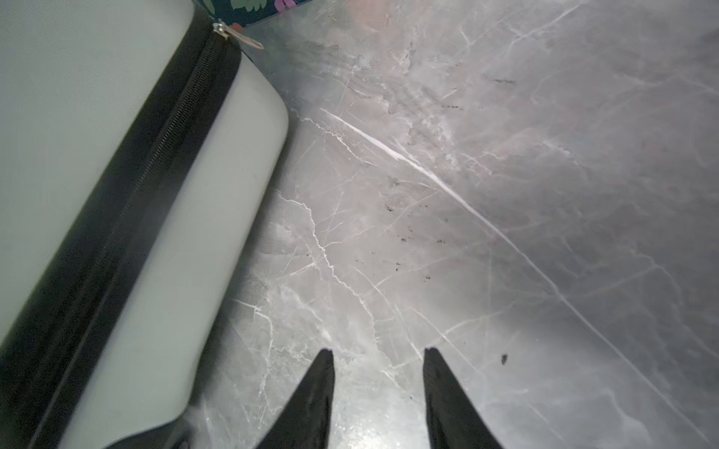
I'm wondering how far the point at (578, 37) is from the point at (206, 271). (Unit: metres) 0.335 metres
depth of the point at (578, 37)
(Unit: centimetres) 18.7 centimetres
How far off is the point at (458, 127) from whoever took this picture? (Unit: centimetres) 20.8 centimetres
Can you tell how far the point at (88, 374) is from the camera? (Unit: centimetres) 14.6 centimetres
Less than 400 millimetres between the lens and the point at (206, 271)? yes
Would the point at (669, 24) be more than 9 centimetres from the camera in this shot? yes
